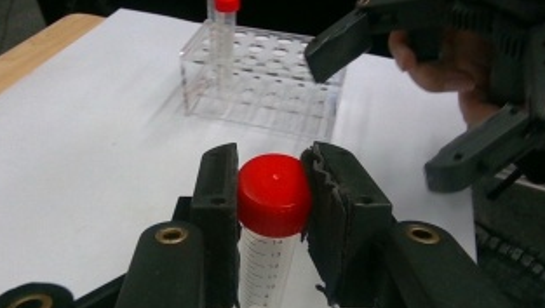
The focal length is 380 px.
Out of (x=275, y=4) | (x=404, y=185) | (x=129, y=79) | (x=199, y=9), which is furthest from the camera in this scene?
(x=199, y=9)

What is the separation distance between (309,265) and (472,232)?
5.50 inches

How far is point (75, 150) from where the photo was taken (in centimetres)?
34.6

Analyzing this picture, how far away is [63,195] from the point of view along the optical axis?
306 mm

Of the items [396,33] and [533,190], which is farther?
[533,190]

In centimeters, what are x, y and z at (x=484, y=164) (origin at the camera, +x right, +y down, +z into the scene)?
(8.3, 0.4, 15.7)

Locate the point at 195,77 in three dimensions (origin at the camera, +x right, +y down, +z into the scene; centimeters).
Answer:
(-7.6, -7.5, 36.5)

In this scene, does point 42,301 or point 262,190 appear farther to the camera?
point 262,190

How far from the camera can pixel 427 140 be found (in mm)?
400

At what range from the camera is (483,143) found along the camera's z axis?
15.5cm

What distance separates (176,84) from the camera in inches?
17.27

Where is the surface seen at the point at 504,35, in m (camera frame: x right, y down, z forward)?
(0.106, -0.054, 0.185)

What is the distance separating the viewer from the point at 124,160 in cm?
34.2

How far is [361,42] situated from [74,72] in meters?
0.36

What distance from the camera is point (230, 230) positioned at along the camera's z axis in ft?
0.25

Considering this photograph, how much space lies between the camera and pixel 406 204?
335 mm

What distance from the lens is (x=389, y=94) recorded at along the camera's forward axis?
45.5 centimetres

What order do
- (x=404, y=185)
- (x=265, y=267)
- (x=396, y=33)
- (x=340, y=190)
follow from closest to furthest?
(x=340, y=190) → (x=265, y=267) → (x=396, y=33) → (x=404, y=185)

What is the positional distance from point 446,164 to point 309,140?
0.23 metres

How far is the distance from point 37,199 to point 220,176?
0.29 meters

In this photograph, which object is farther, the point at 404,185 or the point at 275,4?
the point at 275,4

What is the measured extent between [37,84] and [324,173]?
1.457 ft

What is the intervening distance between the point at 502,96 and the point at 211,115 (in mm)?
260
